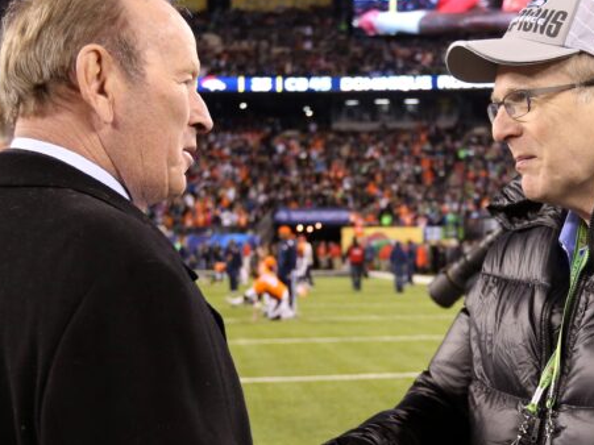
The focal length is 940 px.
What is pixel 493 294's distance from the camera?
8.18 feet

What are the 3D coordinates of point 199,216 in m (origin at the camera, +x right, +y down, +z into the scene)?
(-4.10, -0.25, 39.56)

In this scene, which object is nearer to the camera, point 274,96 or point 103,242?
point 103,242

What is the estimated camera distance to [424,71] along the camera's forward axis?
46.7 metres

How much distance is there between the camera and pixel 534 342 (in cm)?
229

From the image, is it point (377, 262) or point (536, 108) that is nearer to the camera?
point (536, 108)

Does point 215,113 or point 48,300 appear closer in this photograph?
point 48,300

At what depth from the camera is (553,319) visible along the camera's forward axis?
2288 mm

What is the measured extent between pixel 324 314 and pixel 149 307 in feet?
57.7

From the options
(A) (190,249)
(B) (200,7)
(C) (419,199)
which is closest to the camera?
(A) (190,249)

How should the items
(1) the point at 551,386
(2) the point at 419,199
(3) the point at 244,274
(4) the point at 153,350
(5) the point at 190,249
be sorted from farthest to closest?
(2) the point at 419,199, (5) the point at 190,249, (3) the point at 244,274, (1) the point at 551,386, (4) the point at 153,350

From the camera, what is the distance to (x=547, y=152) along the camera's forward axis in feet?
7.71

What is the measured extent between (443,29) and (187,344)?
4827cm

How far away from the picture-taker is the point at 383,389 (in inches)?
390

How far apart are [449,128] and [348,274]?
15369 millimetres

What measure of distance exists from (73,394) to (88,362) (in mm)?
51

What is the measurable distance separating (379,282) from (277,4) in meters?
27.7

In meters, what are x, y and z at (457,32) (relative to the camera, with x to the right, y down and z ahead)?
(8.26, -9.78, 48.06)

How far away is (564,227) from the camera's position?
2533mm

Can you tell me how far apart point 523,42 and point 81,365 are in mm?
1462

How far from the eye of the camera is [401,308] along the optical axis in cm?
1972

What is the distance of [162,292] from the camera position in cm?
139

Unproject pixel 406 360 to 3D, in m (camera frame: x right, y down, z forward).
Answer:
(1.40, 1.76, 11.94)
